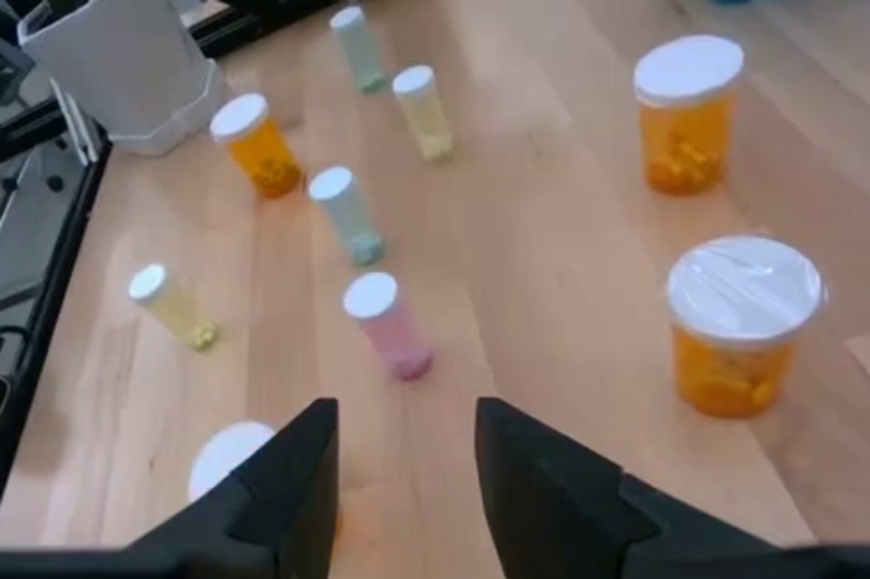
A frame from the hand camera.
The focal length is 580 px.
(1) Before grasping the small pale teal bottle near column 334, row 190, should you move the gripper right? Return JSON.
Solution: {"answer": false}
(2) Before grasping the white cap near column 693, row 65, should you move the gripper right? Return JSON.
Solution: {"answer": true}
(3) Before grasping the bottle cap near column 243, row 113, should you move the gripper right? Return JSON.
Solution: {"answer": false}
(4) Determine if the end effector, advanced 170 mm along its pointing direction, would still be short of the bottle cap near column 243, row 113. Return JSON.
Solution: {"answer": true}
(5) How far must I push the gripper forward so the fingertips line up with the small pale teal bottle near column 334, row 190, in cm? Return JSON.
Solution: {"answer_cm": 23.6}
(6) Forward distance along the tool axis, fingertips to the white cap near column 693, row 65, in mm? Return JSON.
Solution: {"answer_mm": 199}
